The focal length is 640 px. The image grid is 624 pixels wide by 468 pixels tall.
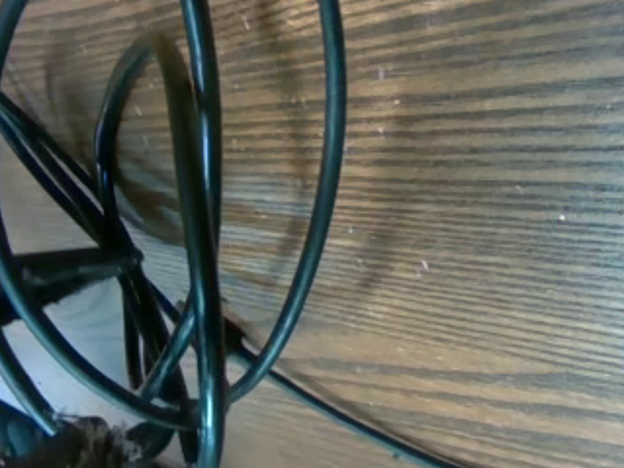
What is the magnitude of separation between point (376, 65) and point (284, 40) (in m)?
0.023

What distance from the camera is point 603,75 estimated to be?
97 millimetres

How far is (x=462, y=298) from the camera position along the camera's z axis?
154 mm

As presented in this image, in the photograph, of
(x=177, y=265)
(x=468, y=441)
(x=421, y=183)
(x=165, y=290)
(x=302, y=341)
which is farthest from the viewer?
(x=165, y=290)

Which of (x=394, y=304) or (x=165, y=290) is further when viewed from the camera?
(x=165, y=290)

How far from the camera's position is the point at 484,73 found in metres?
0.112

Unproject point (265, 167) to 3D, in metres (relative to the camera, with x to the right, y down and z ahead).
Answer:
(-0.012, -0.018, 0.172)

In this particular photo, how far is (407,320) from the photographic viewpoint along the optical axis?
0.575 feet

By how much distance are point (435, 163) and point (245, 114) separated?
0.055 metres

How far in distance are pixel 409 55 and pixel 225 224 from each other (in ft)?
0.332

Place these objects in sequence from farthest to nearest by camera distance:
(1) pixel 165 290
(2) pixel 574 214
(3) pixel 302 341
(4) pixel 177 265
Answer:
(1) pixel 165 290 → (4) pixel 177 265 → (3) pixel 302 341 → (2) pixel 574 214

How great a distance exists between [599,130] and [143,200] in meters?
0.166

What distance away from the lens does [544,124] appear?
110 mm

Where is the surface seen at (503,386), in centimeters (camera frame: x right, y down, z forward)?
(5.2, 4.1, 16.6)

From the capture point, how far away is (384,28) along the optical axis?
120mm

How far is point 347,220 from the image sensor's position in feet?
0.539

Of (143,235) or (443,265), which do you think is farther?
(143,235)

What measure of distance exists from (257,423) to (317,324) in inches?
4.63

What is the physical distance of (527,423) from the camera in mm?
170

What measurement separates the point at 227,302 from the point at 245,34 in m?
0.119

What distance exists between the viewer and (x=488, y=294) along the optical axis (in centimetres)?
14.7

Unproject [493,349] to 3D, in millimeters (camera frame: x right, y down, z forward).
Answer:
(47, 30, 159)

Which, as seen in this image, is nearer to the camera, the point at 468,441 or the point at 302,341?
the point at 468,441
